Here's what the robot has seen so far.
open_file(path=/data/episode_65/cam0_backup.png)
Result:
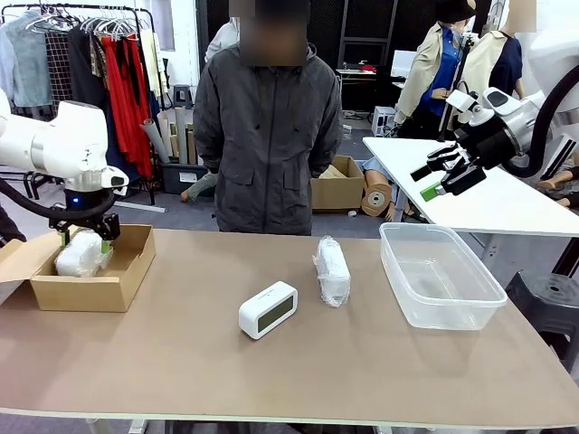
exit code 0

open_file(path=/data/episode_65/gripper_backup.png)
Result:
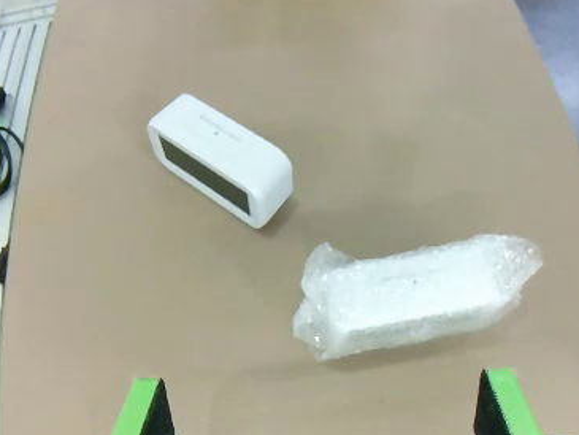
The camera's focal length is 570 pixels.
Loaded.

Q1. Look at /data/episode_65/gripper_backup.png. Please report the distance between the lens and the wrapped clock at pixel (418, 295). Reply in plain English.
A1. The wrapped clock at pixel (418, 295) appears at a camera distance of 41.4 centimeters.

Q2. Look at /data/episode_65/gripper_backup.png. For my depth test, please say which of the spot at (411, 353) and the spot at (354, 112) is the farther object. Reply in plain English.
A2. Looking at the spot at (411, 353) and the spot at (354, 112), the one further back is the spot at (354, 112).

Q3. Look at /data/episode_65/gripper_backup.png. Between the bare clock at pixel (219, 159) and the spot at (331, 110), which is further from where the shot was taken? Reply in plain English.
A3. Seen from the camera, of the spot at (331, 110) and the bare clock at pixel (219, 159) the further one is the spot at (331, 110).

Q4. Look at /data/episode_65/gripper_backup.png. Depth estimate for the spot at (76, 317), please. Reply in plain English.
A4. The spot at (76, 317) is at a depth of 49.8 centimeters.

